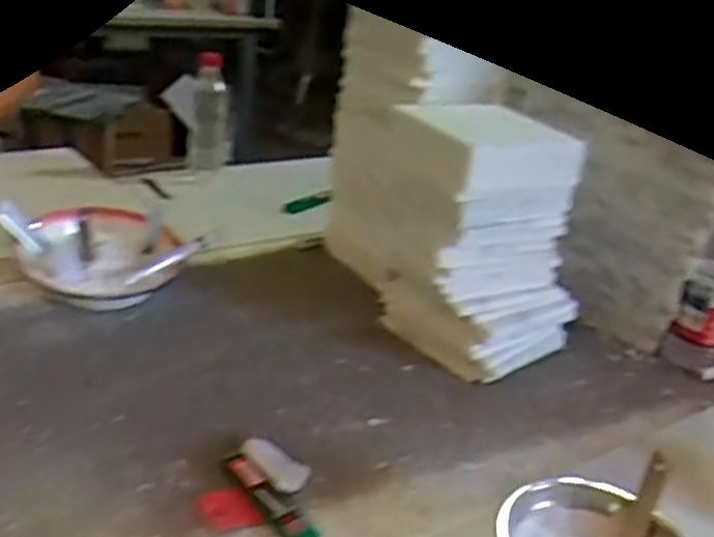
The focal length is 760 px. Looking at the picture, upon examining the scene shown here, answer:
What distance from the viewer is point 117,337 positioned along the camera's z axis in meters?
0.853

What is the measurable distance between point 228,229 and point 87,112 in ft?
5.064

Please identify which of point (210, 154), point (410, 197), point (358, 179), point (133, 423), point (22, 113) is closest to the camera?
point (133, 423)

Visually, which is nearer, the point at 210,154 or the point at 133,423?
the point at 133,423

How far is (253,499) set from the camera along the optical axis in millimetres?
629

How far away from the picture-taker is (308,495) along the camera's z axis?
65.9cm

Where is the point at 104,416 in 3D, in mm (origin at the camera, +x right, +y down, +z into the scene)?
(-239, 139, 719)

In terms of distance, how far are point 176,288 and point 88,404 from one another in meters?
0.231

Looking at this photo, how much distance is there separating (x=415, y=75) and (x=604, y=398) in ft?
1.443

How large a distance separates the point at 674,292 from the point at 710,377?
0.138 metres

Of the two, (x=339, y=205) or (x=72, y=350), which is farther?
(x=339, y=205)

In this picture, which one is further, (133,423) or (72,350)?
(72,350)

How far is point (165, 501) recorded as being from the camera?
63.2 cm

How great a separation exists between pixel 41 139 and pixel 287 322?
5.789 feet

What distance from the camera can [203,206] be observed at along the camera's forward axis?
4.409 ft

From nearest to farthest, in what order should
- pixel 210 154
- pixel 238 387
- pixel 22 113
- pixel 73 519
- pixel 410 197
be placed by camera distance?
pixel 73 519 < pixel 238 387 < pixel 410 197 < pixel 210 154 < pixel 22 113

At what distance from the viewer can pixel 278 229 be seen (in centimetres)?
128.7

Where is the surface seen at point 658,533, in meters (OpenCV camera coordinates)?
(0.233, 0.205, 0.588)

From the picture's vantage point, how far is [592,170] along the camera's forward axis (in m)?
1.198

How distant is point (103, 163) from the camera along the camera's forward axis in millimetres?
2683

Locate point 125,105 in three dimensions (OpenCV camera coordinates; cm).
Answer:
(-78.1, -55.2, 257.2)

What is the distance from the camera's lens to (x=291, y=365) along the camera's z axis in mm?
864

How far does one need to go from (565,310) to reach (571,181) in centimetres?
15.8
